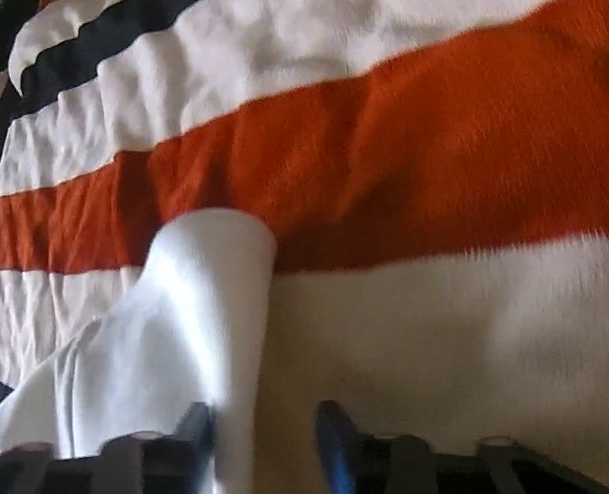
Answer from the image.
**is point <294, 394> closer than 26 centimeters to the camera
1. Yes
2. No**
1. Yes

